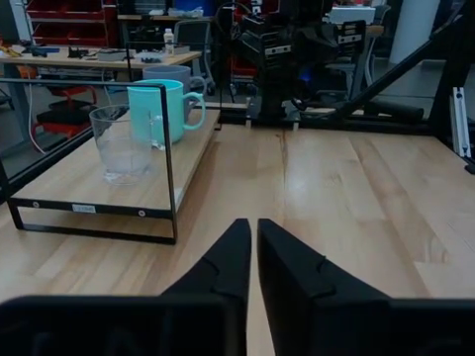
In the image from the wrist camera, what shift lines the gripper up on the cyan mug at 144,104?
Left by 0.134 m / up by 0.001 m.
How far must you still advance to be level with the cyan mug at 144,104?
About 0.386 m.
